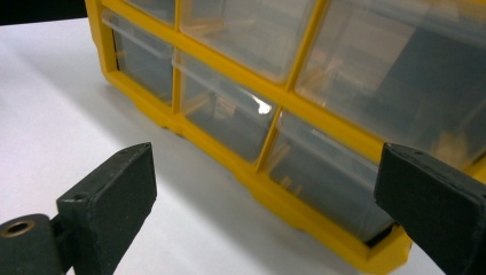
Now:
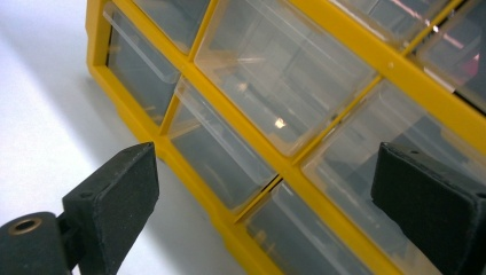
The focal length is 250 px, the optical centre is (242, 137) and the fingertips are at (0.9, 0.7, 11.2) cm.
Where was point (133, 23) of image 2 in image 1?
[126, 18]
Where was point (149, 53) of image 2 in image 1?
[145, 39]
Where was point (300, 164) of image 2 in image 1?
[294, 86]
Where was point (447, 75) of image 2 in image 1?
out of view
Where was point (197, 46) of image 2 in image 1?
[179, 15]
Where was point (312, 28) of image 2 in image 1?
out of view
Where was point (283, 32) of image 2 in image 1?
out of view
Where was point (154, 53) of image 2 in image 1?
[147, 36]
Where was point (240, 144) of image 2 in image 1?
[237, 90]
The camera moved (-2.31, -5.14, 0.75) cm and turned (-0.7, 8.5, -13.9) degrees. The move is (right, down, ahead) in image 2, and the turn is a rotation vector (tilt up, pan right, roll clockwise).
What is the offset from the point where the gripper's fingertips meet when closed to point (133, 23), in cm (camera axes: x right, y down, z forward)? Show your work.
Match in image 1: (126, 18)
Lens distortion: small
With the camera's turn undone = (126, 18) rotated by (0.7, -8.5, 13.9) degrees = (113, -26)
Shift in y = -26 - 23 = -49 px
Pixels from centre = -26 - 137 = -163 px
Depth = (focal length * move down - pixels from centre * move ahead) / shift = (250 * (-5.14) - (-163) * 0.75) / (-49) = (-1285 - (-122.25)) / (-49) = -1162.75 / (-49) = 23.7 cm
Right of the camera = (x - centre x) * depth / focal length = (133 - 242) * 23.7 / 250 = -10.3 cm
Down from the camera = (y - centre y) * depth / focal length = (23 - 137) * 23.7 / 250 = -10.8 cm
Offset = (right, down, depth) - fingertips = (-10.3, -10.8, 23.7) - (0.9, 0.7, 11.2) = (-11.2, -11.5, 12.5) cm
If I closed now, would that point be between the fingertips? no
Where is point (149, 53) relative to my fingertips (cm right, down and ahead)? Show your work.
Match in image 1: (145, 39)
Lens distortion: small
With the camera's turn undone = (145, 39) rotated by (0.7, -8.5, 13.9) degrees = (129, 2)
Shift in y = 2 - 53 = -51 px
Pixels from centre = 2 - 137 = -135 px
Depth = (focal length * move down - pixels from centre * move ahead) / shift = (250 * (-5.14) - (-135) * 0.75) / (-51) = (-1285 - (-101.25)) / (-51) = -1183.75 / (-51) = 23.2 cm
Right of the camera = (x - centre x) * depth / focal length = (149 - 242) * 23.2 / 250 = -8.6 cm
Down from the camera = (y - centre y) * depth / focal length = (53 - 137) * 23.2 / 250 = -7.8 cm
Offset = (right, down, depth) - fingertips = (-8.6, -7.8, 23.2) - (0.9, 0.7, 11.2) = (-9.5, -8.5, 12.0) cm
If I closed now, would that point be between the fingertips? no
